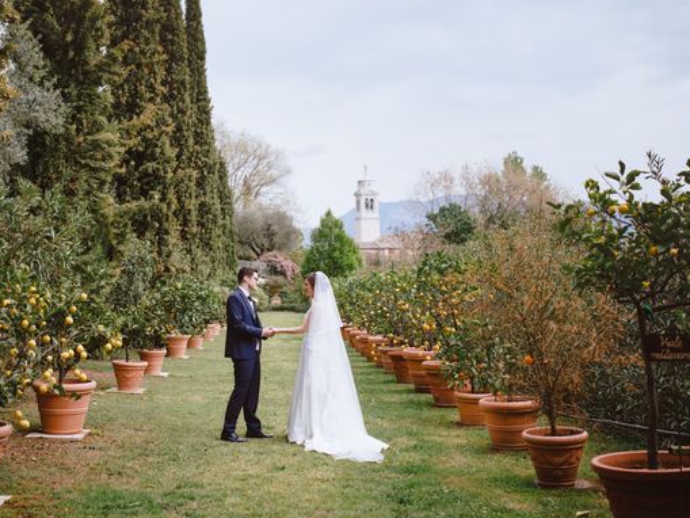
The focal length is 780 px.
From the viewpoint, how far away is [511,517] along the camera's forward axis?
574 centimetres

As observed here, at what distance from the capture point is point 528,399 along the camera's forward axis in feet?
28.1

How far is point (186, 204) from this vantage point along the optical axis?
951 inches

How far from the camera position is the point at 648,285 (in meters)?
5.64

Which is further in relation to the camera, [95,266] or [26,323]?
[95,266]

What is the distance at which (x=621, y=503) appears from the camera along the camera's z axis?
16.9ft

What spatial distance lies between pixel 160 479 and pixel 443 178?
155 ft

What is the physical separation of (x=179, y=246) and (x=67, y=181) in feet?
27.0

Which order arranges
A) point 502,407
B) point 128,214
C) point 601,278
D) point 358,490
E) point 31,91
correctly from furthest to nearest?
point 128,214 → point 31,91 → point 502,407 → point 358,490 → point 601,278

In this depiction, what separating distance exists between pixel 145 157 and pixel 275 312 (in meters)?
25.0

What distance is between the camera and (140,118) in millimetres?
17554

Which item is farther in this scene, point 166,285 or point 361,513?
point 166,285

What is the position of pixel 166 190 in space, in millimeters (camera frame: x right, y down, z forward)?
(-4671, -1786, 20116)

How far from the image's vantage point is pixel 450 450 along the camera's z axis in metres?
8.30

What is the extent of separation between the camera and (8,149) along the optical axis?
12499mm

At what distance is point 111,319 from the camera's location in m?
9.19

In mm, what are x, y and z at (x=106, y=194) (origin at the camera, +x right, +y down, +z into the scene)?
(-4545, -1227, 14639)

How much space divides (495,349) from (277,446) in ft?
9.09

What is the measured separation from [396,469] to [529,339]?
1807mm

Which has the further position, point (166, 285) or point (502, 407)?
point (166, 285)

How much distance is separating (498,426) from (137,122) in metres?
12.4

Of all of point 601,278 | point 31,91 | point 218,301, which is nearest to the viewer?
point 601,278

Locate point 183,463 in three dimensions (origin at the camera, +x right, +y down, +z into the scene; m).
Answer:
(-1.58, 1.99, 7.53)
